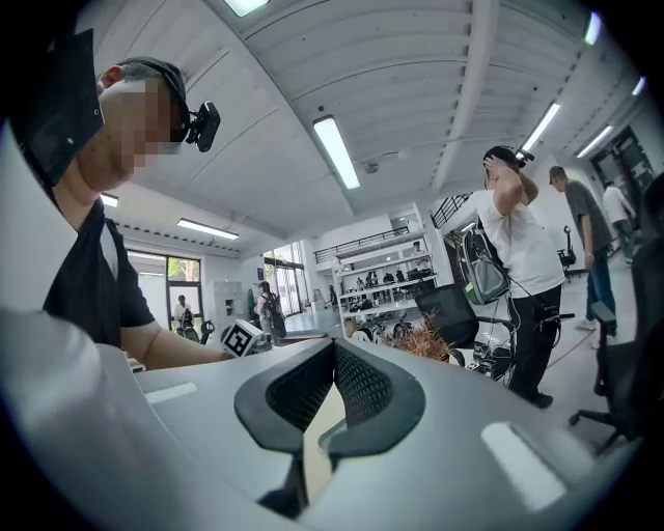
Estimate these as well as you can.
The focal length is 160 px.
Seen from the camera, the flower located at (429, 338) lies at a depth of 32 cm.
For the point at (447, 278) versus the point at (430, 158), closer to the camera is the point at (430, 158).
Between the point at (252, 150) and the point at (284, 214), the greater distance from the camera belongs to the point at (284, 214).
